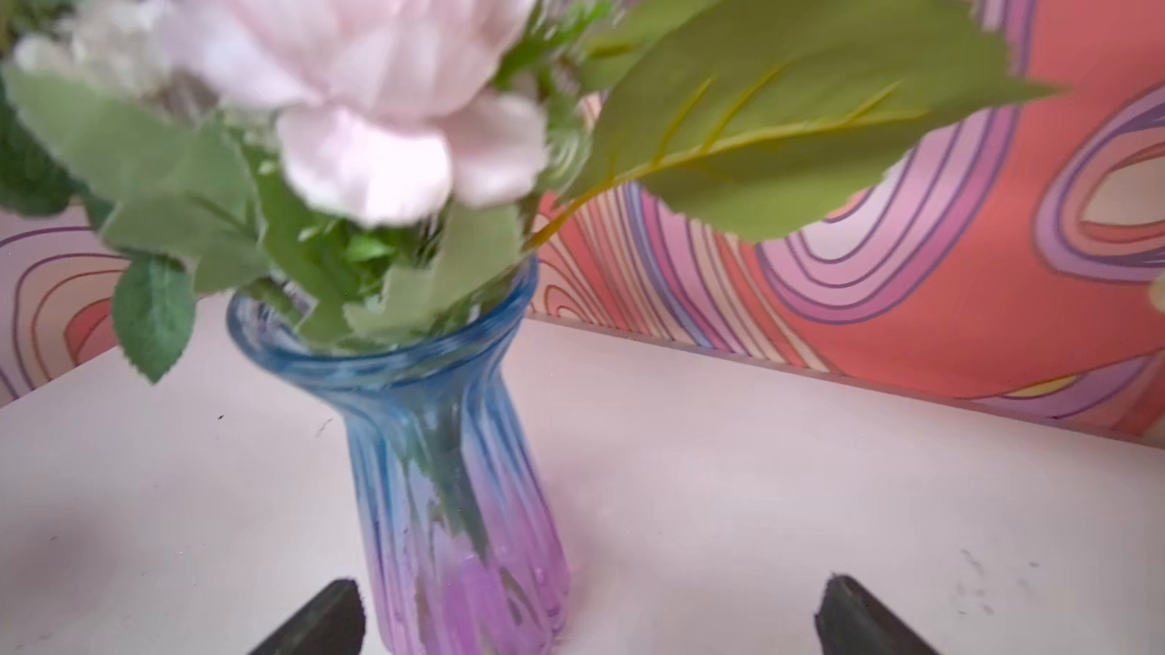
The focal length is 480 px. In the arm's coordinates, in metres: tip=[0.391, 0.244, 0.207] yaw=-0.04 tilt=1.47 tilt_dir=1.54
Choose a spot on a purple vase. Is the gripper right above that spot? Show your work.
Purple vase: pixel (453, 519)
Going straight down, the gripper lands: below the image
Offset right in the image ≈ -0.057 m
Offset up in the image ≈ 0.075 m
Image right, in the arm's axes = (cos(yaw), sin(yaw)) = (cos(-0.04), sin(-0.04)) = (0.999, -0.040)
Image up, in the arm's axes = (-sin(yaw), cos(yaw)) = (0.040, 0.999)
Move = offset right * image right + offset up * image up = -0.057 * (0.999, -0.040) + 0.075 * (0.040, 0.999) = (-0.054, 0.077) m
Target = tip + move = (0.391, 0.244) + (-0.054, 0.077) = (0.337, 0.321) m
Length of the move = sqrt((-0.054)^2 + 0.077^2) = 0.094 m
Lined up (within 0.02 m)? 0.094 >= 0.02, so no
